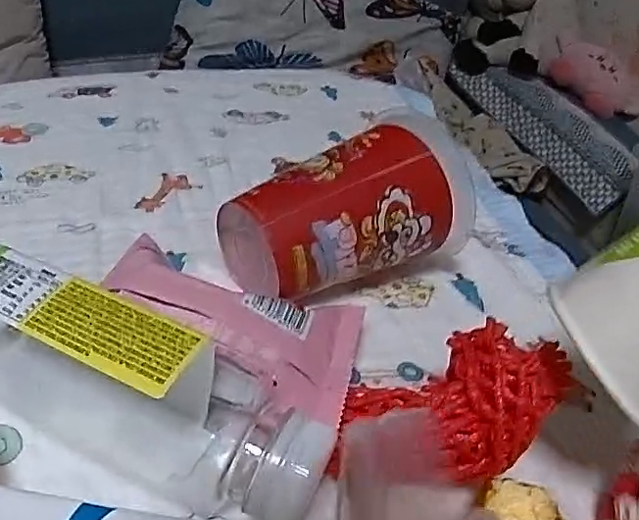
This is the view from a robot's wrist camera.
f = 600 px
Input: Which of the spot at pixel (x=37, y=30) and the spot at pixel (x=605, y=12) is at the front, depth-wise?
Output: spot at pixel (x=37, y=30)
Input: If I'm looking through this camera, how far away is the spot at pixel (x=607, y=21), in centimeters? Leave out the unit.
Output: 121.1
Input: Please estimate how far the spot at pixel (x=37, y=30) lies from the spot at pixel (x=338, y=386). In centimeters, please. Leave out the unit.
Output: 106.9
Input: So how far away from us is the spot at pixel (x=338, y=386) in this picture, in centimeters? Leave out the unit.
Output: 24.7
